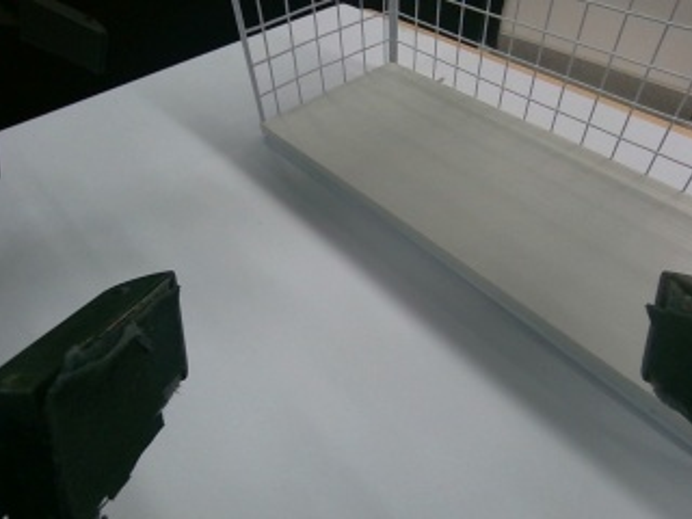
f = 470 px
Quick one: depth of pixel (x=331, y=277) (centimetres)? Maybe 29.8 centimetres.
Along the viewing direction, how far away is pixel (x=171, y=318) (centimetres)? The depth is 8.3 centimetres.
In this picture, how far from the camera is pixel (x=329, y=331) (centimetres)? It's 27.2 centimetres away.
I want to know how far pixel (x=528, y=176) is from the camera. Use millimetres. That's 323 millimetres.
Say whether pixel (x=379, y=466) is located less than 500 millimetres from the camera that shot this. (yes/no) yes
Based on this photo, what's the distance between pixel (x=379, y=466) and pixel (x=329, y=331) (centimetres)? Around 8.0 centimetres, point to point.
